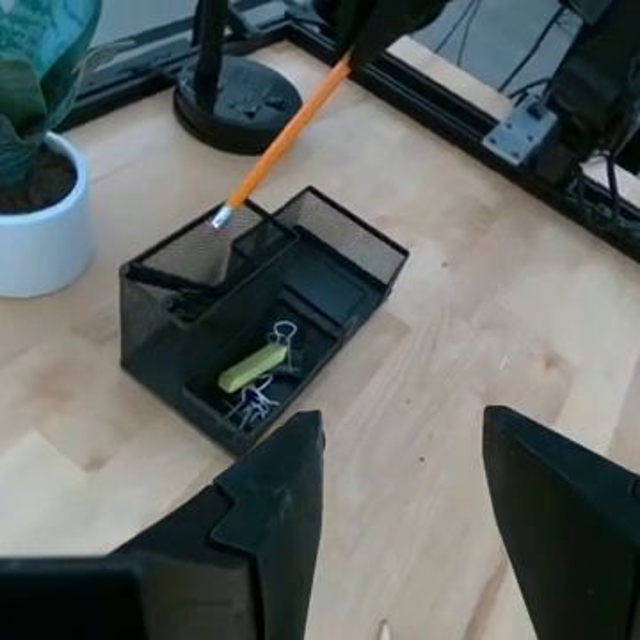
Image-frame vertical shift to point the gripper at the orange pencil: Up
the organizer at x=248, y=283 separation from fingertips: 24.1 centimeters
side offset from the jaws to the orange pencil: 1.5 centimeters to the left
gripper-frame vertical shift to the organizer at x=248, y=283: 3.6 centimeters down
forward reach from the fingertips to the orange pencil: 22.8 centimeters
